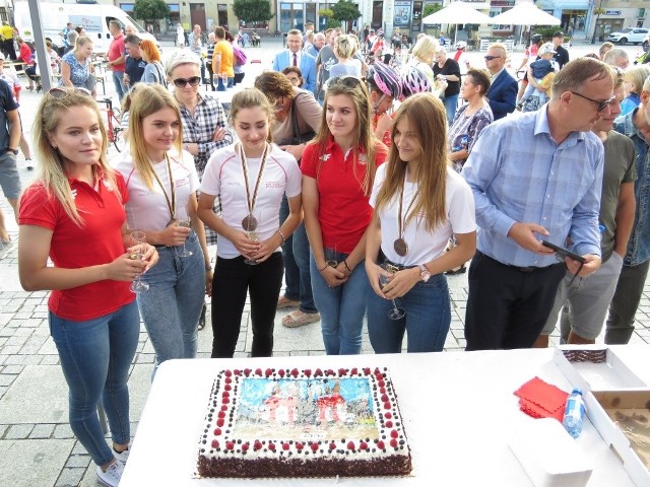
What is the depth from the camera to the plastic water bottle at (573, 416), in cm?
172.9
